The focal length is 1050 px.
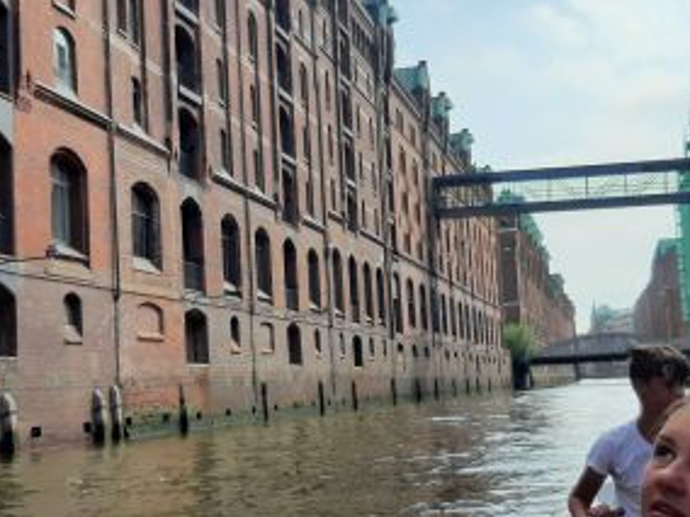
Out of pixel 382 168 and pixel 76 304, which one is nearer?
pixel 76 304

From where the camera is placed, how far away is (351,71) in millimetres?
52311

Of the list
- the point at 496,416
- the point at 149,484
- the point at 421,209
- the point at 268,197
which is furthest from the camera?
the point at 421,209

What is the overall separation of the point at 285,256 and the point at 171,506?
29.5 meters

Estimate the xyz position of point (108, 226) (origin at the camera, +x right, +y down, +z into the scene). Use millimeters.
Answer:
(-5999, -796, 26574)

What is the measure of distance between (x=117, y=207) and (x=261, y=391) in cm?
1028

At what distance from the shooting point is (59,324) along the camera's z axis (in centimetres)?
2350

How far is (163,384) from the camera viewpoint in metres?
28.0

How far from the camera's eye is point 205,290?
104ft

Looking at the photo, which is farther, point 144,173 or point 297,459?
point 144,173

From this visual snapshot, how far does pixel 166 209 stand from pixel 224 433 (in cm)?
682

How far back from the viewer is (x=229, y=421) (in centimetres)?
3181

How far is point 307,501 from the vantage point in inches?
459

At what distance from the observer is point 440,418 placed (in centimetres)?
3167

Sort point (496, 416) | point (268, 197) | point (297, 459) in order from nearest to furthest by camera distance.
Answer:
point (297, 459), point (496, 416), point (268, 197)

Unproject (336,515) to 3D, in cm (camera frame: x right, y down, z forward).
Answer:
(-9, 257, 1045)

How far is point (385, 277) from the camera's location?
54492 mm

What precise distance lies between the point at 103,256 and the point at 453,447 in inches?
441

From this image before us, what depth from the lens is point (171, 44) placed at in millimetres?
31255

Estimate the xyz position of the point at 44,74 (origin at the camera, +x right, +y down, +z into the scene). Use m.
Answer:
(-6.95, -4.27, 24.35)

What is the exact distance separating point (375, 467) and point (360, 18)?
142ft

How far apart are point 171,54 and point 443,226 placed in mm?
40946
